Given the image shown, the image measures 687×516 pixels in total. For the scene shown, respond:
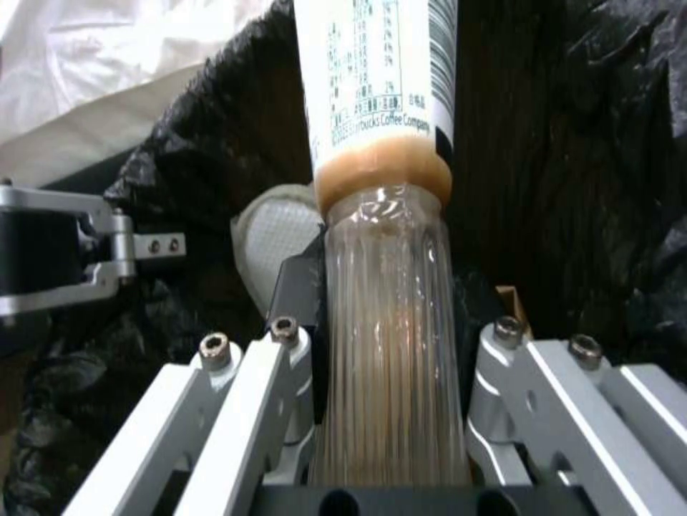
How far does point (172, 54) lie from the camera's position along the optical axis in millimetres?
405

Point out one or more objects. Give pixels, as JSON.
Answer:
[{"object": "black bag", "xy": [572, 144]}, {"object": "bottle", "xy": [387, 288]}]

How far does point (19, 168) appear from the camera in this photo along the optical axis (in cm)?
39.9

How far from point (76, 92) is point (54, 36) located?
0.04 m

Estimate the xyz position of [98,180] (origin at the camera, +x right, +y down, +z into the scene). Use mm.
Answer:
(-322, -78, 453)

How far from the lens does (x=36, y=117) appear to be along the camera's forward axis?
38.1 centimetres

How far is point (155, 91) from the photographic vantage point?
0.42m

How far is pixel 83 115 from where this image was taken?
40.0cm

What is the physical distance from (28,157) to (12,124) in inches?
1.22

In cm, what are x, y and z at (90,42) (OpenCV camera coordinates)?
(-27.8, -17.8, 37.8)

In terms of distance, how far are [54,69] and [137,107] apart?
0.08 meters

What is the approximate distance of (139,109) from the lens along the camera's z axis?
1.387 feet

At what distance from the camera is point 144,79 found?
40.5cm

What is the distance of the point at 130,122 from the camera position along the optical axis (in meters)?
0.43

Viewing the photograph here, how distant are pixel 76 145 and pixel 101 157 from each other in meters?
0.03
